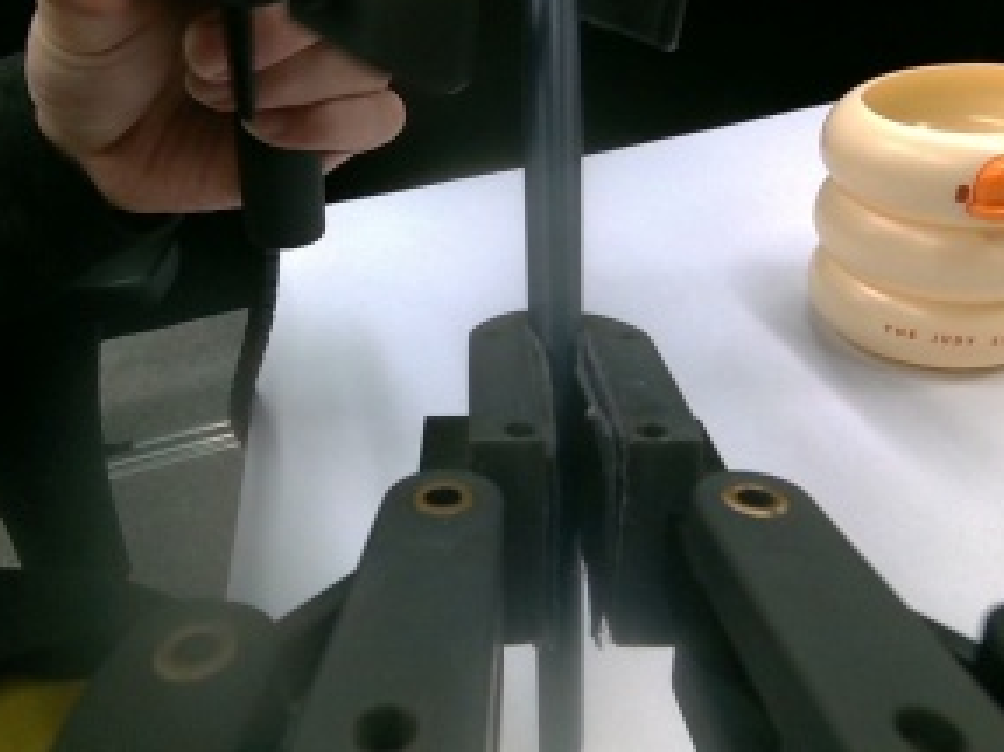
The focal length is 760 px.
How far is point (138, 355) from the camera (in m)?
1.859
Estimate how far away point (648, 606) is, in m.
0.078
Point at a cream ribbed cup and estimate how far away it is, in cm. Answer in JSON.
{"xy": [977, 152], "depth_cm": 25.2}
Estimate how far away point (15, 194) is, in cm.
28.1
